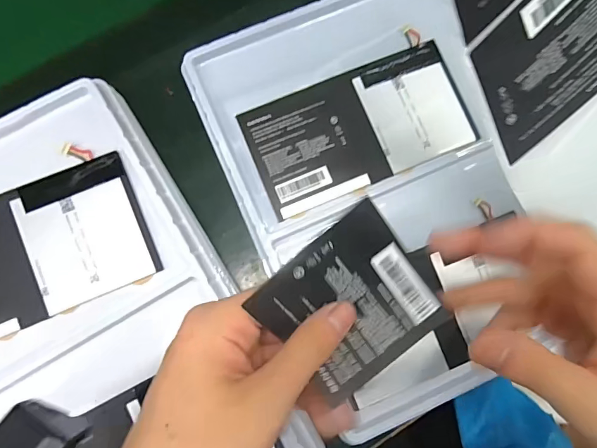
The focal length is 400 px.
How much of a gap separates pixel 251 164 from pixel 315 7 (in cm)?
13.5

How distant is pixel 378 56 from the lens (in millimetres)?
318

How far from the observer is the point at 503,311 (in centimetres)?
23.3

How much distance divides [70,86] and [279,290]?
226 millimetres

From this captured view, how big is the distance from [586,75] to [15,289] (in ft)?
1.219

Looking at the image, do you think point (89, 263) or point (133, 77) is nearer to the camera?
point (89, 263)

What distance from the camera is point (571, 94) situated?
7.95 inches

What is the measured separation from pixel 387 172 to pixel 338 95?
7.5 centimetres

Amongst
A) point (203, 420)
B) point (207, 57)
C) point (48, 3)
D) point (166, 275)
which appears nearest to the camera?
point (203, 420)

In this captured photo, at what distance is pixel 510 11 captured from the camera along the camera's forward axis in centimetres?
16.7

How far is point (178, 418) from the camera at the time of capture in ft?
0.568

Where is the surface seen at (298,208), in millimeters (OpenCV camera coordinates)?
(1, -12, 315)

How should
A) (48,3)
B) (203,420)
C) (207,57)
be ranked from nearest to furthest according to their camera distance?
(203,420)
(207,57)
(48,3)

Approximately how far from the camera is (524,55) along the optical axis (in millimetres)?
182

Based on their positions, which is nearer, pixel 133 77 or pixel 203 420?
pixel 203 420

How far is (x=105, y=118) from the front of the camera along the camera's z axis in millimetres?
299

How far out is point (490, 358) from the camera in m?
0.169

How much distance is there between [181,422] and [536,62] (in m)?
0.228

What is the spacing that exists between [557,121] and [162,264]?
0.863 feet

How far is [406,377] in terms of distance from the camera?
0.975ft

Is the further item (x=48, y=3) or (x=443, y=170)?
(x=48, y=3)

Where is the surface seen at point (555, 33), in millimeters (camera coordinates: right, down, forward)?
(121, -89, 180)

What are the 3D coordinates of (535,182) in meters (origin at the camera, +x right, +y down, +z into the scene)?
(0.140, -0.025, 0.228)
